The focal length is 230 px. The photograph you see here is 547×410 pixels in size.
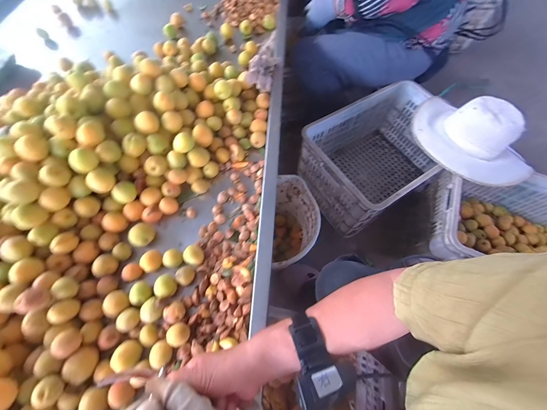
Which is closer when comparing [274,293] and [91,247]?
[91,247]

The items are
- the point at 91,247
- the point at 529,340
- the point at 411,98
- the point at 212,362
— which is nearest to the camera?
the point at 529,340

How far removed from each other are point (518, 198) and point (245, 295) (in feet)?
3.396

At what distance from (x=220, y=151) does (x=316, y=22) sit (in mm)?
662

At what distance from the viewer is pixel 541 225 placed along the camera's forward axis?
2.862 ft

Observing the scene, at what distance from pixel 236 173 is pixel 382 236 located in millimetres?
715

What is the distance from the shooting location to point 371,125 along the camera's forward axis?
3.647 ft

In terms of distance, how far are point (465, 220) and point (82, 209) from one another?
3.621 feet

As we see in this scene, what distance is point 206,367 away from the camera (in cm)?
27.7

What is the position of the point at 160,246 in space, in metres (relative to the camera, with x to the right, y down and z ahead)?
(-0.237, 0.088, 0.493)

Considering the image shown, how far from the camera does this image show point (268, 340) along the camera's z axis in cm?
28.9

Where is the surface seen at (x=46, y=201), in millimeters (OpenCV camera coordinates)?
(-400, -6, 414)

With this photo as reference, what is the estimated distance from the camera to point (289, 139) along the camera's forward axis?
1.117m

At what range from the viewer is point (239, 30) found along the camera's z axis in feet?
2.645

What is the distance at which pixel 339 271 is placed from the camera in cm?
38.3

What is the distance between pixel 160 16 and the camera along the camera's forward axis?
34.98 inches

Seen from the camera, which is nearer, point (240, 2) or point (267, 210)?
point (267, 210)

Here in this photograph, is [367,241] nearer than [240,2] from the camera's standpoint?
No

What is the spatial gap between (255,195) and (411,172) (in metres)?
0.879

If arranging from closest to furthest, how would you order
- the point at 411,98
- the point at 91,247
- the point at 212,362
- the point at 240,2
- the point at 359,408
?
the point at 212,362 → the point at 91,247 → the point at 359,408 → the point at 240,2 → the point at 411,98

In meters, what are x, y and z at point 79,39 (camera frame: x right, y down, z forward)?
(-0.662, -0.566, 0.799)

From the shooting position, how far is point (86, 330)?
0.378 metres

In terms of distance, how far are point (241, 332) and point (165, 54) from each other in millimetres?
756
